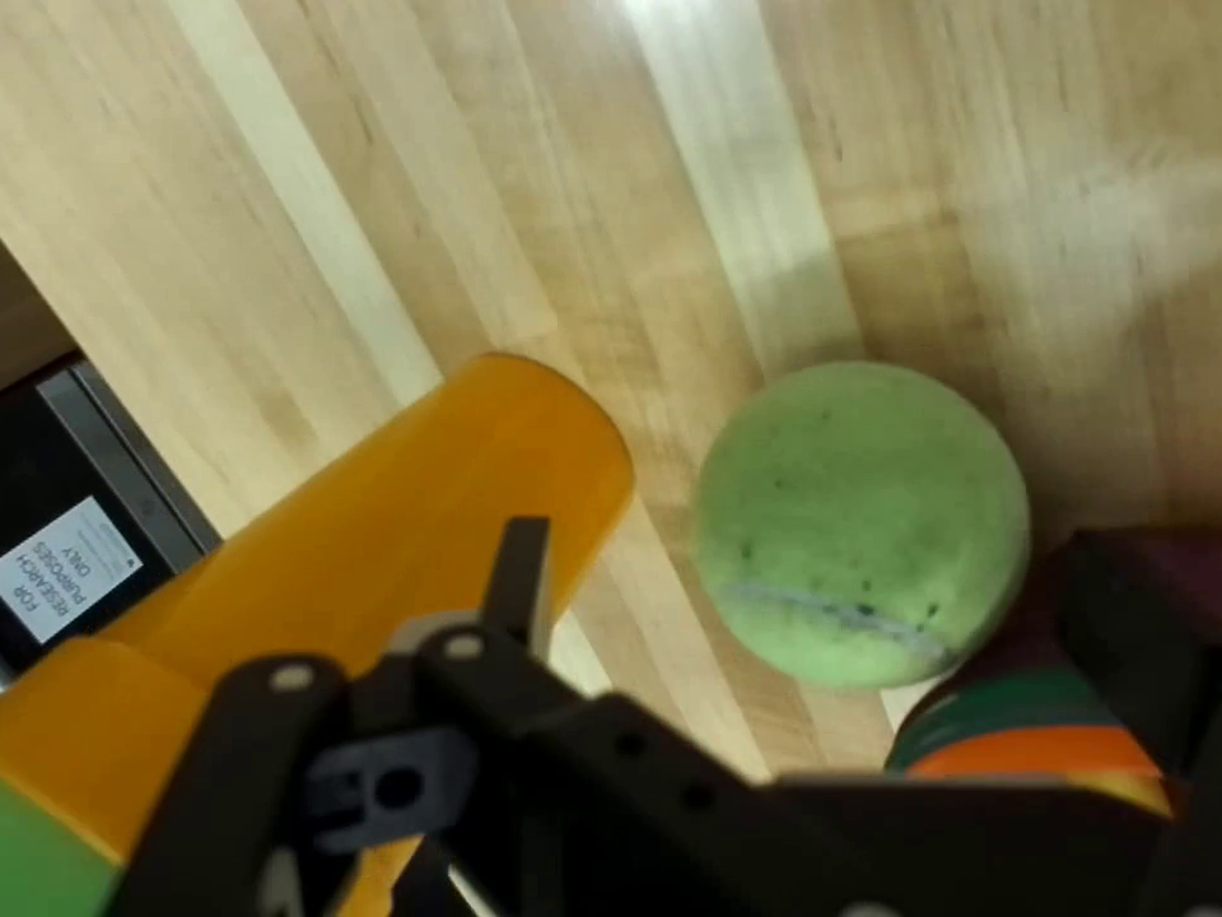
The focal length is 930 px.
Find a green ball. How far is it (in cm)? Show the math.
Pixel: (861, 522)
Edges: (691, 525), (1030, 525)
Span in the image = 1030 - 691 = 339 px
True span ~ 6.0 cm
Distance = focal length * true span / span in the image = 930 * 6.0 / 339 = 16.5 cm
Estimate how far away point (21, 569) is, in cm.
210.7
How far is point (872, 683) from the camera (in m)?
0.168
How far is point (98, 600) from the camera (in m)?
2.244
